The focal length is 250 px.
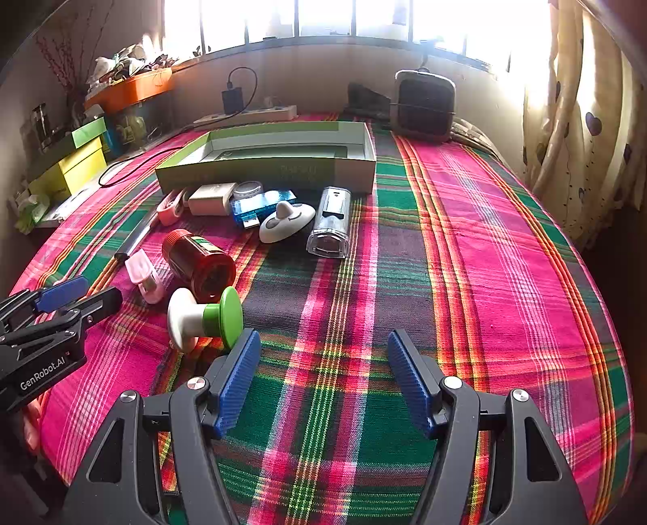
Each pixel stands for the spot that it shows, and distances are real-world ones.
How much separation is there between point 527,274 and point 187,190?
32.4 centimetres

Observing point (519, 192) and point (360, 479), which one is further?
point (519, 192)

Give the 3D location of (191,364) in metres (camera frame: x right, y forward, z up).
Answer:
(-0.069, 0.112, -0.049)

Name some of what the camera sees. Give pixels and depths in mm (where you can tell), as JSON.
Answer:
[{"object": "green-and-white knob", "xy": [204, 317], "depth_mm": 106}, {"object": "clear lighter", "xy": [332, 225]}, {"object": "blue USB stick", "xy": [263, 204], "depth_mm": 188}, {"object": "open green box", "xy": [275, 161], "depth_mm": 211}, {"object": "dark speaker", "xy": [425, 105], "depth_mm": 332}, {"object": "red jar", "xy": [200, 263], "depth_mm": 123}]

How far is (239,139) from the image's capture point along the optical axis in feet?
1.068

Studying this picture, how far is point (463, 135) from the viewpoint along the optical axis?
0.402 metres

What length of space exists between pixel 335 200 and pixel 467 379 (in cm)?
14.9

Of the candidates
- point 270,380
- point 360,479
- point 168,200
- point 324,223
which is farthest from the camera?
point 168,200

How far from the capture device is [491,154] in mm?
383

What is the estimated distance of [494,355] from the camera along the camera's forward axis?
0.112m

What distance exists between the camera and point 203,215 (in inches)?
8.06

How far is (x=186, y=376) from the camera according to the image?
0.352 ft

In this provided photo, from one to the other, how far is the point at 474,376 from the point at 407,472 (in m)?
0.061

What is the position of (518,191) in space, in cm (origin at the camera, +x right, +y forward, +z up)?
(28.7, 26.5, 11.7)

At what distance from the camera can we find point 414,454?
82 millimetres

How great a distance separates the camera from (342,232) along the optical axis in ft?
0.517

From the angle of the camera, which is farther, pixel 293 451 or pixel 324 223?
pixel 324 223

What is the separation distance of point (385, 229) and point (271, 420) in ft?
0.506
